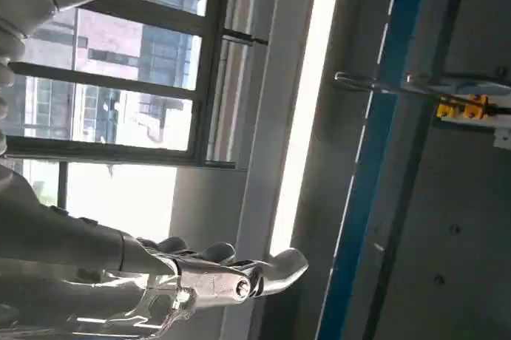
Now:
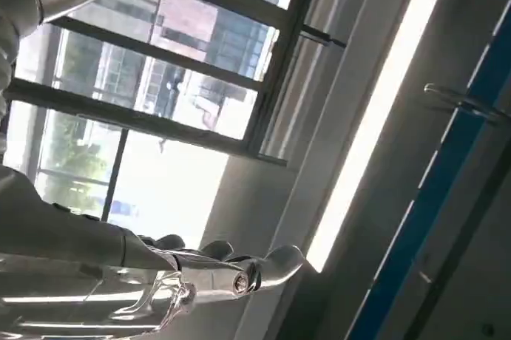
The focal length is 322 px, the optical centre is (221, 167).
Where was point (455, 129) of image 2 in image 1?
[375, 107]
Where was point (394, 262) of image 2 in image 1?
[348, 239]
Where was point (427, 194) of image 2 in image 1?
[364, 169]
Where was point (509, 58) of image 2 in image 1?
[404, 37]
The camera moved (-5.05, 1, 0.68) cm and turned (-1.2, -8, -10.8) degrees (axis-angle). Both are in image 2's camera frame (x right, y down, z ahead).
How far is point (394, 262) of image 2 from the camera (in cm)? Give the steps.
In image 1: (348, 239)
Lens distortion: small
Corrected for the turn = (348, 239) rotated by (1.2, 8, 10.8) degrees = (386, 265)
Shift in x = 386 - 394 = -8 px, too small to triangulate
Estimated depth ~ 170.6 cm
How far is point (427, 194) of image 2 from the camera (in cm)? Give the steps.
In image 1: (364, 169)
Lens distortion: small
Corrected for the turn = (364, 169) rotated by (1.2, 8, 10.8) degrees = (419, 195)
Shift in x = 419 - 427 = -8 px, too small to triangulate
Estimated depth ~ 162.1 cm
